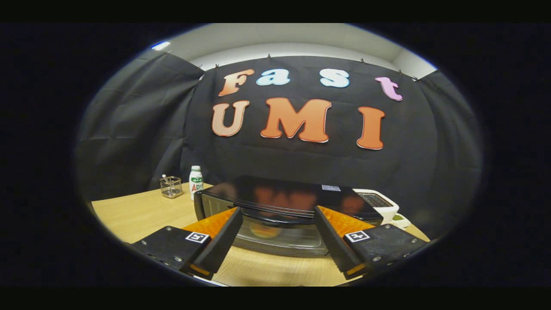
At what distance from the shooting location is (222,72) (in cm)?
84.5

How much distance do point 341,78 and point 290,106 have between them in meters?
0.401

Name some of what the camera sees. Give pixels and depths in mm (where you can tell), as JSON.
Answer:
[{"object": "green label", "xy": [196, 182], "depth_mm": 453}, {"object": "white appliance", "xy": [381, 203], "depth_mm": 335}, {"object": "black toaster oven", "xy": [288, 196]}, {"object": "small white dish", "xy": [401, 220]}, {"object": "small wire basket", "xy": [171, 186]}, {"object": "dark handle", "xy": [275, 218], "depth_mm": 183}]

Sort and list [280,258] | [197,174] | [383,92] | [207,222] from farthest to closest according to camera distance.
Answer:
1. [383,92]
2. [197,174]
3. [280,258]
4. [207,222]

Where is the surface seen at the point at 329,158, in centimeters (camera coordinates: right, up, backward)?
(26.5, 1.5, -70.9)

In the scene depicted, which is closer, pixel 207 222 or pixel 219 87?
pixel 207 222

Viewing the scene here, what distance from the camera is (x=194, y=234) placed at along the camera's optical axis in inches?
2.80

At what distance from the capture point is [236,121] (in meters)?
0.826

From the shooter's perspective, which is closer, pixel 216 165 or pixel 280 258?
pixel 280 258

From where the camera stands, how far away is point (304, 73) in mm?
703

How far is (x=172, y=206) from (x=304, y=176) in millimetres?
651

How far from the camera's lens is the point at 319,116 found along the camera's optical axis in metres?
0.702

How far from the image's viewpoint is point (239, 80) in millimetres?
810

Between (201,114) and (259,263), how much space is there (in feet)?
3.527

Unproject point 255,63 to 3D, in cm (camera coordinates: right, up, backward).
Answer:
(-17.7, 81.6, -78.0)

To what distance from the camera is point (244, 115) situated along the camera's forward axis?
2.653ft

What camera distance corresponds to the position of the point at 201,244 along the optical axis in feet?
0.204

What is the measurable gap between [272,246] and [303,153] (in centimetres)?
58.3
